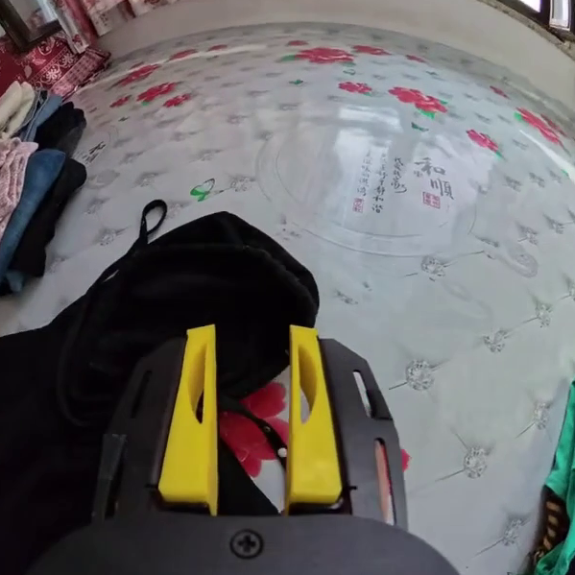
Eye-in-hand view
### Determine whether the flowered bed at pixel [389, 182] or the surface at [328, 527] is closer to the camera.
The surface at [328, 527]

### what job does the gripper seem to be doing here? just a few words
sorting or folding clothes

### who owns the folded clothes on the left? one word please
unknown

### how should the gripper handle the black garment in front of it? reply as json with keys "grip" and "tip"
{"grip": "pinch an edge of the fabric gently but firmly", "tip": "lift slowly and keep the loose cord from snagging"}

